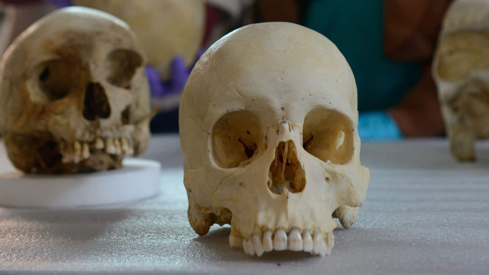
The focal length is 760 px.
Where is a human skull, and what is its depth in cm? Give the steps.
Pixel: (273, 139)
Edges: (263, 24), (281, 249)
Size in the image = sqrt((281 - 263)**2 + (249 - 24)**2) = 226 px
Actual size ~ 17.0 cm
Distance = focal length * actual size / size in the image = 760 * 17.0 / 226 = 57.2 cm
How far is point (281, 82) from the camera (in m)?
0.561
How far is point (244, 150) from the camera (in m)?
0.608
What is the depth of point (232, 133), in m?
0.603
